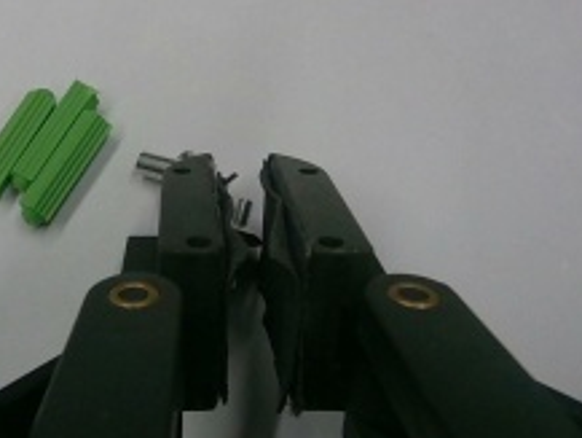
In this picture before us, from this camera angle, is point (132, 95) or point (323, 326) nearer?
point (323, 326)

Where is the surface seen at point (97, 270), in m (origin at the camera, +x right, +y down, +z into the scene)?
(-0.036, 0.010, 0.106)

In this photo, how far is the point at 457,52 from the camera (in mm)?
137

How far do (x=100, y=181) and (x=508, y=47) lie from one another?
0.311 ft

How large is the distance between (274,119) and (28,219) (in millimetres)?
54

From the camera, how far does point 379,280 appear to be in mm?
78

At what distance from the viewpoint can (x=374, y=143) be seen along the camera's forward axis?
12.5 centimetres

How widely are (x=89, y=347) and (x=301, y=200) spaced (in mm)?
41

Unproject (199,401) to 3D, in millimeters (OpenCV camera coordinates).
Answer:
(-13, 26, 81)

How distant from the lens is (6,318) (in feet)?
0.328

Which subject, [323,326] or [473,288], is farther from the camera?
[473,288]

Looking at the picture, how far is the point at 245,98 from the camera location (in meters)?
0.126

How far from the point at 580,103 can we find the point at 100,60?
0.341 ft

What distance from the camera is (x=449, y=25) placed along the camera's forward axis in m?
0.140

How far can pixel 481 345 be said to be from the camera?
68mm

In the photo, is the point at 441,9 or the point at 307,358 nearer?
the point at 307,358

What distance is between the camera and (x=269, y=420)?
99 mm

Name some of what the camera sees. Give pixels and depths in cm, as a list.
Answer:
- small metal screw (151, 159): 11.3 cm
